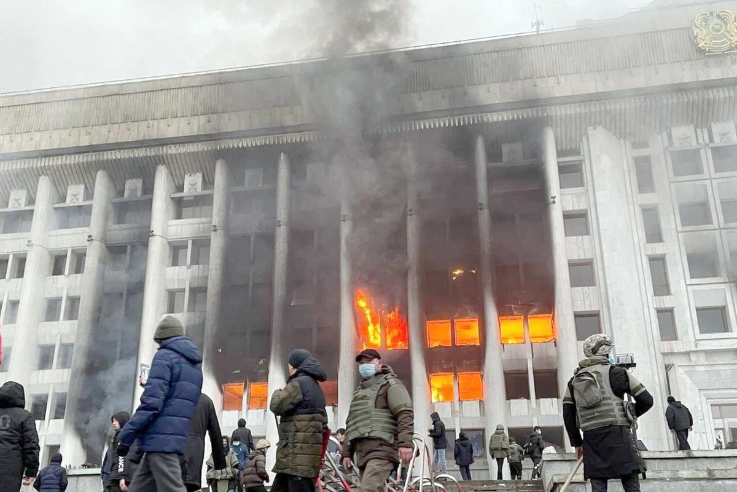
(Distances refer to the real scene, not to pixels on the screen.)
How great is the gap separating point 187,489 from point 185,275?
29341 millimetres

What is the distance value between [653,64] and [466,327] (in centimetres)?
1504

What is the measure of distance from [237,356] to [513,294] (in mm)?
13538

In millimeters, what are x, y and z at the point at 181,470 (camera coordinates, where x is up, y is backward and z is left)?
(-1857, -5457, 1547)

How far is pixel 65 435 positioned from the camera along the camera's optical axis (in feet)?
103

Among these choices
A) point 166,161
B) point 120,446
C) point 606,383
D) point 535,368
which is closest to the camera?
point 120,446

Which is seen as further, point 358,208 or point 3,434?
point 358,208

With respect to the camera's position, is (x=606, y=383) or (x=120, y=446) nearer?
(x=120, y=446)

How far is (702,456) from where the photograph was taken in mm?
10875

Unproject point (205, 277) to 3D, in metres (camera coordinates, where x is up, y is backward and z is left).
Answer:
(-1.63, -34.00, 8.41)

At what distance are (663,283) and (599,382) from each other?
26.5 meters

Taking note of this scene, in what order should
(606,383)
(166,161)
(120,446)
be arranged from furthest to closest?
(166,161) > (606,383) > (120,446)

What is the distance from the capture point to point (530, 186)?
3262 cm

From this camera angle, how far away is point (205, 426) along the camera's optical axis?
624cm

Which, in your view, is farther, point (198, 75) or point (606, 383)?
point (198, 75)

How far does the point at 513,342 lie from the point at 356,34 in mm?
16054

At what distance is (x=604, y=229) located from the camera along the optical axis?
3033 cm

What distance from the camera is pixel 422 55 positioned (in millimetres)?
32781

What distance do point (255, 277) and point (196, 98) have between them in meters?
10.1

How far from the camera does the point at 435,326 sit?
31.5 m

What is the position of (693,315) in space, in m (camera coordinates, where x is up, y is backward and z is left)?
(-3.01, -28.75, -14.18)

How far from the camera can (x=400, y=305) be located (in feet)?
105

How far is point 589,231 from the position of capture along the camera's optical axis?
31.4 m
